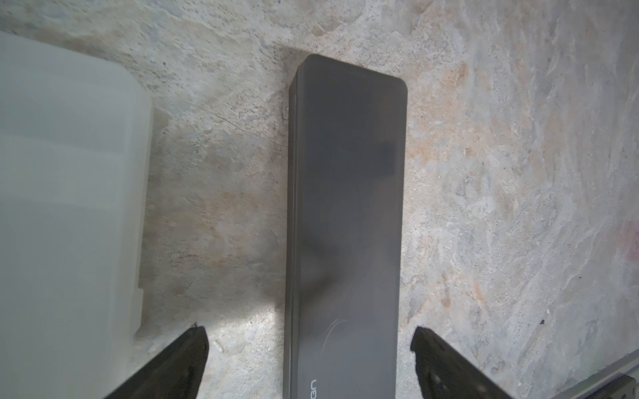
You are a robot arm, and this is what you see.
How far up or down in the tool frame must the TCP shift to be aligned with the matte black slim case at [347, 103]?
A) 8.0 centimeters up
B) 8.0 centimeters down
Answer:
A
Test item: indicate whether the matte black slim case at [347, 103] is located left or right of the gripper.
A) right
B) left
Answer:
A
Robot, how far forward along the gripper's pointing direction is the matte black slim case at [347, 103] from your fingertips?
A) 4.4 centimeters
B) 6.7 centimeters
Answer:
B
